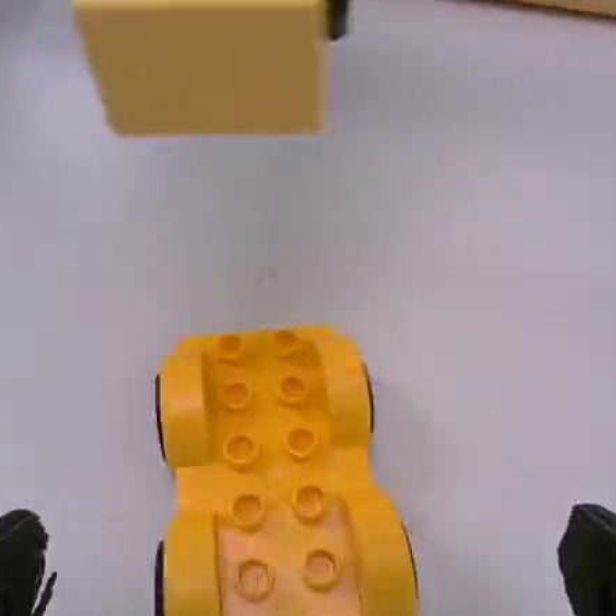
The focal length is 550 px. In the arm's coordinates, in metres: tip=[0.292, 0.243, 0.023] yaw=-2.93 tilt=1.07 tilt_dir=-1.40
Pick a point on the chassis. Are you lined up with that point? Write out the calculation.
Chassis: pixel (274, 486)
Going straight down, the gripper lands at: (295, 583)
Gap right in the picture ≈ -0.005 m
Gap up in the picture ≈ 0.024 m
Picture right, in the arm's axes = (cos(yaw), sin(yaw)) = (cos(-2.93), sin(-2.93)) = (-0.978, -0.210)
Picture up, in the arm's axes = (-sin(yaw), cos(yaw)) = (0.210, -0.978)
Move = gap right × picture right + gap up × picture up = -0.005 × (-0.978, -0.210) + 0.024 × (0.210, -0.978) = (0.010, -0.022) m
New position = tip + move = (0.292, 0.243) + (0.010, -0.022) = (0.302, 0.221) m
Distance to move = √(0.010² + (-0.022)²) = 0.024 m
Lined up (within 0.02 m)? 0.024 ≥ 0.02, so no
